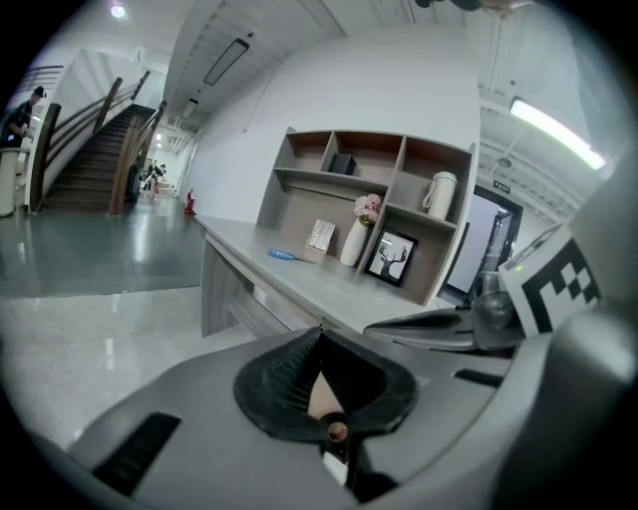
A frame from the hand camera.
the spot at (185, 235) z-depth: 1411 millimeters.
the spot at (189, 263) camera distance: 967 millimeters.
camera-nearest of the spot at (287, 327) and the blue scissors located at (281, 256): The blue scissors located at (281, 256).
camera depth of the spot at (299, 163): 806 millimeters.
